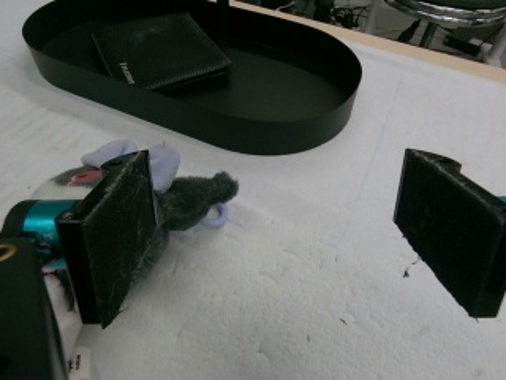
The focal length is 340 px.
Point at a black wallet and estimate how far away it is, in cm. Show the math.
Pixel: (160, 54)
Edges: (106, 65), (208, 39)
Span in pixels = √((208 - 106)² + (65 - 39)²) = 105 px
Real span ≈ 9.0 cm
Depth = focal length × real span / span in pixels = 340 × 9.0 / 105 = 29.1 cm
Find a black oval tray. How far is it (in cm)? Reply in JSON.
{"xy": [269, 110], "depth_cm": 27.0}
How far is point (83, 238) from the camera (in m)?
0.070
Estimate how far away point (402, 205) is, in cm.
11.0
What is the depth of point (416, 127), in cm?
26.7
